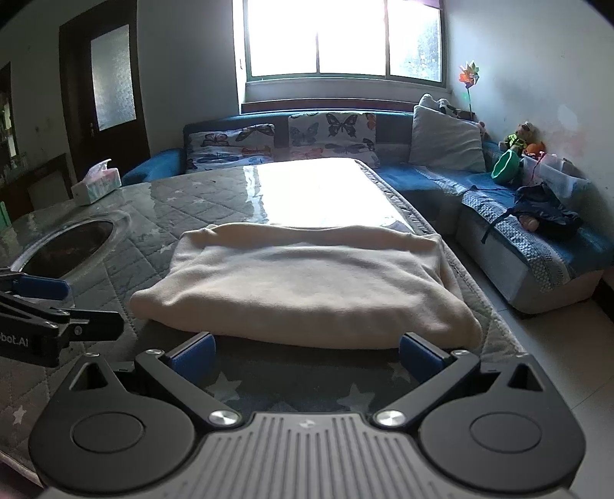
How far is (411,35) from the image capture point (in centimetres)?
205.2

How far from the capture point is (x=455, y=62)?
79.43 inches

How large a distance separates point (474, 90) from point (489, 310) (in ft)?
8.88

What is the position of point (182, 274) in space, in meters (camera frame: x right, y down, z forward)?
(-0.111, 0.007, 0.236)

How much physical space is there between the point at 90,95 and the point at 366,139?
2530 millimetres

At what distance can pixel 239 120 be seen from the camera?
1.76 metres

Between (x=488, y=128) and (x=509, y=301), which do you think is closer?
(x=509, y=301)

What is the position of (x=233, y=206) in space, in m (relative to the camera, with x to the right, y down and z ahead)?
(-0.118, -0.095, 0.440)

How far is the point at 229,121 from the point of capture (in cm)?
176.4

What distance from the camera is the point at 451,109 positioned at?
5.919ft

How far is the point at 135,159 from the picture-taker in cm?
205.9

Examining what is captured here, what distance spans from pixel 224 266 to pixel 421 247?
192mm

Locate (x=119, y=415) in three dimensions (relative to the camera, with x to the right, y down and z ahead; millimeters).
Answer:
(-44, 35, 48)

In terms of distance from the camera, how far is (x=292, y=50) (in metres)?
2.16

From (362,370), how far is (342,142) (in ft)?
6.07

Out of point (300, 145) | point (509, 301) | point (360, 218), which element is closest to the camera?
point (360, 218)

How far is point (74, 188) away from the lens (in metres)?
0.53

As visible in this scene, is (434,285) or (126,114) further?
(126,114)

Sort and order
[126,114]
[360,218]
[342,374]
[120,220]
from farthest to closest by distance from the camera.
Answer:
1. [126,114]
2. [120,220]
3. [360,218]
4. [342,374]

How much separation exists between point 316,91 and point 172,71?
4.332 ft

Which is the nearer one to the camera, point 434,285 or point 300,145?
point 434,285

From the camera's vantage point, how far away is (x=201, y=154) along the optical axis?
1.70m

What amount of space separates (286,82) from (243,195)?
7.736ft
